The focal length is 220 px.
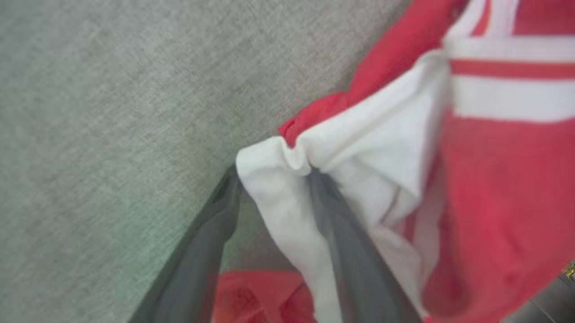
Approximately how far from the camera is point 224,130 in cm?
9.1

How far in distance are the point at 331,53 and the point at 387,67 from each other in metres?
0.023

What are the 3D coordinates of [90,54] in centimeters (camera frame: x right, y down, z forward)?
(-7.4, -3.8, 8.0)

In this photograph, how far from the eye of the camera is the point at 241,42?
0.283ft

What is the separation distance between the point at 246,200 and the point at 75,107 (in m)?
0.076

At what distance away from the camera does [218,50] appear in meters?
0.085

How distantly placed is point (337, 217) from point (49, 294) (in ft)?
0.434

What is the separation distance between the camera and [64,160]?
8.4cm

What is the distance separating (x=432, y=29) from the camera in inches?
3.26

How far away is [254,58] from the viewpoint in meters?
0.088

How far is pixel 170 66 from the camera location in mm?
84

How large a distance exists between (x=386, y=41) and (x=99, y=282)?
0.525ft

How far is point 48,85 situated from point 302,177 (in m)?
0.105

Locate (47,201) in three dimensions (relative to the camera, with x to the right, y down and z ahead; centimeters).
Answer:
(-9.8, 1.9, 8.5)

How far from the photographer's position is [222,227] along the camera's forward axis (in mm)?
75

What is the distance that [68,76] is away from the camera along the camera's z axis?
0.080 m

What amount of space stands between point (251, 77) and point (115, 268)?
4.00 inches

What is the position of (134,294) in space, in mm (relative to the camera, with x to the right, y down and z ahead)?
(-69, 64, 97)
